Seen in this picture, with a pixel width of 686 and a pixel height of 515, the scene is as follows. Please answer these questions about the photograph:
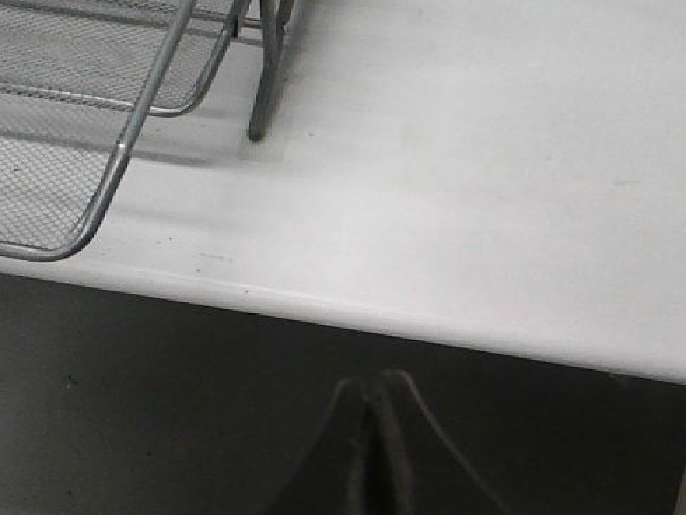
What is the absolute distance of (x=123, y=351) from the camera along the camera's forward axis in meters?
1.259

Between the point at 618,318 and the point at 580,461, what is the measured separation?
2.702ft

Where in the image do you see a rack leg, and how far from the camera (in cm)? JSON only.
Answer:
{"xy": [261, 76], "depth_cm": 47.4}

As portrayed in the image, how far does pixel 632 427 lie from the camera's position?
1114 millimetres

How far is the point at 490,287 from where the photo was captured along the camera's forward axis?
40.6cm

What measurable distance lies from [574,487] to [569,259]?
82.2cm

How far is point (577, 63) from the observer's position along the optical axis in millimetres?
497

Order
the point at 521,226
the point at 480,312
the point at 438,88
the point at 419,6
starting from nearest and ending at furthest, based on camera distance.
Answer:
the point at 480,312
the point at 521,226
the point at 438,88
the point at 419,6

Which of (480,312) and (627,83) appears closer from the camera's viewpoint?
(480,312)

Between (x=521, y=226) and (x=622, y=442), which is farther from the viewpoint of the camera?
(x=622, y=442)

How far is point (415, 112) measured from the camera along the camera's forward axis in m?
0.474

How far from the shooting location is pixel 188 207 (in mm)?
433

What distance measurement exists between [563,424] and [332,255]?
2.843ft

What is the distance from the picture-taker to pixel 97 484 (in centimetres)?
115.6

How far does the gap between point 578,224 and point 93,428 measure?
1.010 m

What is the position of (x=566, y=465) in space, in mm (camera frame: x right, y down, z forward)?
(365, 339, 1128)

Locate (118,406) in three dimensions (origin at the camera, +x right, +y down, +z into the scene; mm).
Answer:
(-387, 257, 1217)

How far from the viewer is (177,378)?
1.237 m
